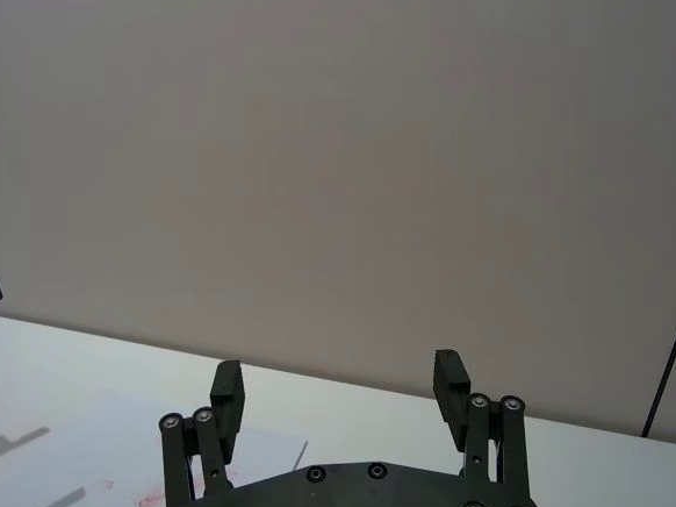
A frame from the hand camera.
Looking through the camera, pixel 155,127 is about 15.5 in away.
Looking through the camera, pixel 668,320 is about 14.0 in away.
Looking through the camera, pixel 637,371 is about 15.1 in away.
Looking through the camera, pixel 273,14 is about 12.9 in away.
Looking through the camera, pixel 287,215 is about 15.8 in away.
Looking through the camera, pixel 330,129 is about 14.0 in away.
